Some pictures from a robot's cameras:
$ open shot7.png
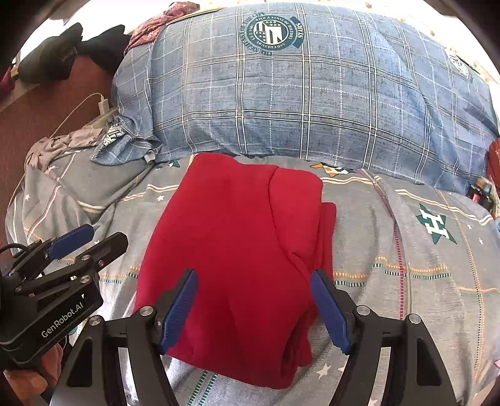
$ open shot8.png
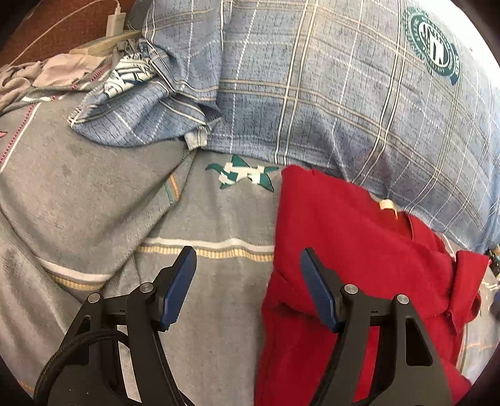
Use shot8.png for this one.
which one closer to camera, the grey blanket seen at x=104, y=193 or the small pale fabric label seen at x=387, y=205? The grey blanket.
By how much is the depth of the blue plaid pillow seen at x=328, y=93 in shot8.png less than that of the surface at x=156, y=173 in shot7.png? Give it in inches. 8.4 inches.
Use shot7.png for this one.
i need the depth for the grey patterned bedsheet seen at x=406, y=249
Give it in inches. 7.1 inches.
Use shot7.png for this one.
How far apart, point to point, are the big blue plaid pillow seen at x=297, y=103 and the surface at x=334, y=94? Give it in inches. 3.6 inches.
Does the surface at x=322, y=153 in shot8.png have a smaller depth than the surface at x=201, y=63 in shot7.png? Yes.
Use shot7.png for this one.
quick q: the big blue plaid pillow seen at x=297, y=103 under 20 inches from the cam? Yes.
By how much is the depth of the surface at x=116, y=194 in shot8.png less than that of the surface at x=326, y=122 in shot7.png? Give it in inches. 8.1 inches.
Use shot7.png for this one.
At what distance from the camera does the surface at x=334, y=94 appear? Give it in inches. 13.4 inches.
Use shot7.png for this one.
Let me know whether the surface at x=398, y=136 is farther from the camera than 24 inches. No.
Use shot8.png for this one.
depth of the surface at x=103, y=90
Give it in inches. 5.4 inches.
